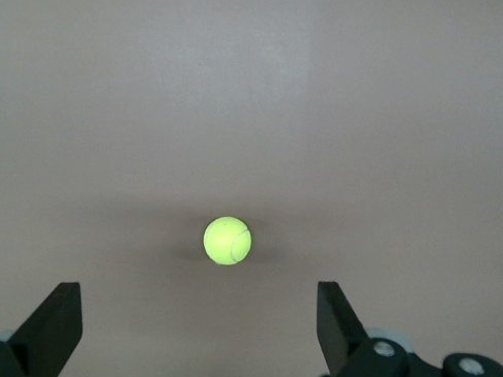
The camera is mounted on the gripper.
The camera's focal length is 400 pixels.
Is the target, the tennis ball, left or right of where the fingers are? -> Right.
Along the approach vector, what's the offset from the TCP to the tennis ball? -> About 35 cm.
